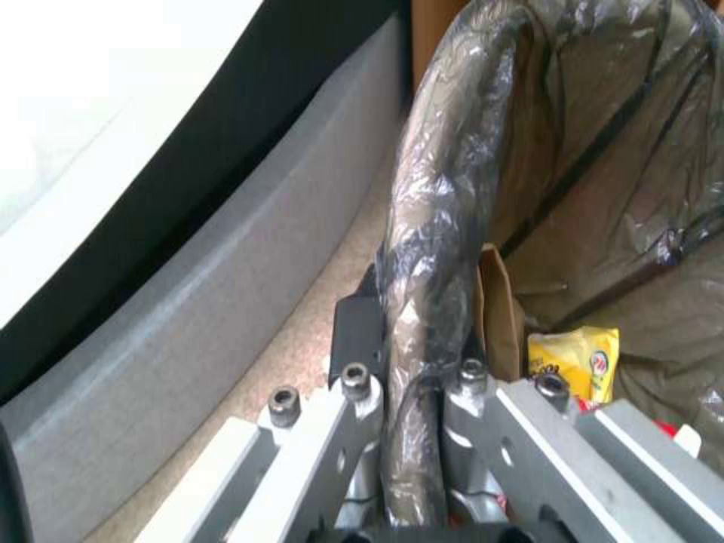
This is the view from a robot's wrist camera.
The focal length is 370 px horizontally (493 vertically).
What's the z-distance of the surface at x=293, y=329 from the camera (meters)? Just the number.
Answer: 0.610
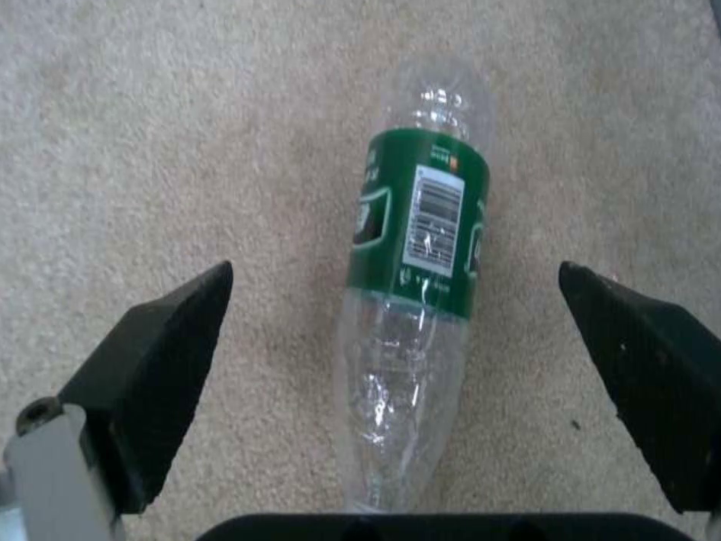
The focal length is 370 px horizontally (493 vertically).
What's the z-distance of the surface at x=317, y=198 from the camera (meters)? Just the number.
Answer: 0.215
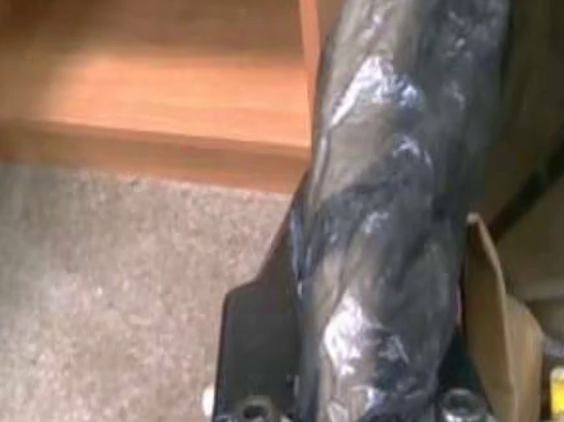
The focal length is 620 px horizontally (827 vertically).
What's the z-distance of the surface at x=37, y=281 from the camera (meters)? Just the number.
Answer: 0.618
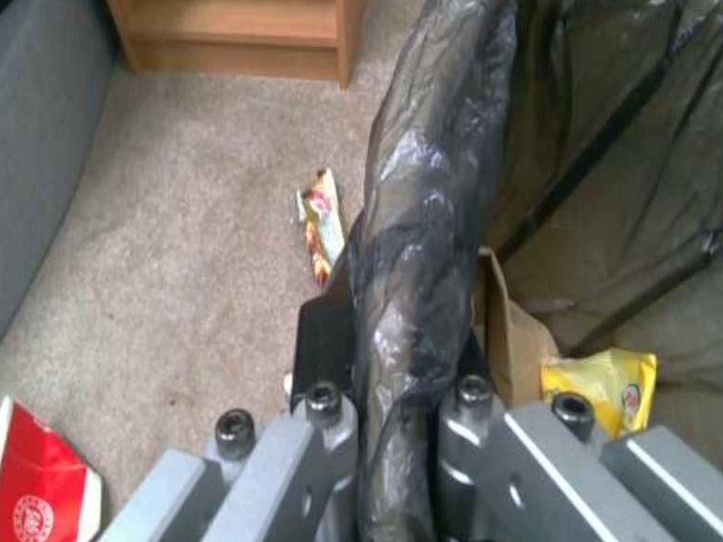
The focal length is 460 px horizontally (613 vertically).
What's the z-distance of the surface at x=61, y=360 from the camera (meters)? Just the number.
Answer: 0.578
